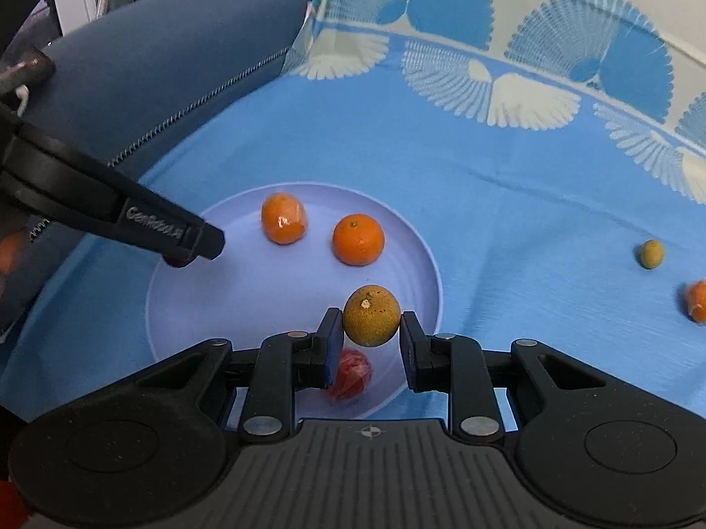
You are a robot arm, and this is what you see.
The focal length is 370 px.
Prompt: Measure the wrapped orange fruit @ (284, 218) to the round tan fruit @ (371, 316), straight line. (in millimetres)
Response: About 155 millimetres

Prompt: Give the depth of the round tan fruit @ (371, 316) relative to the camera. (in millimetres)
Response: About 131 millimetres

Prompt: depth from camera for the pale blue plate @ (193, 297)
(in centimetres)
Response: About 24 centimetres

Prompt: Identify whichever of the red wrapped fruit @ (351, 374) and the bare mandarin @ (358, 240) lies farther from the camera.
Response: The bare mandarin

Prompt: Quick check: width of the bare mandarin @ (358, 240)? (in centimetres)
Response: About 4 centimetres

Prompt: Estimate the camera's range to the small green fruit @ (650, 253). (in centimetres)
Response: About 27 centimetres

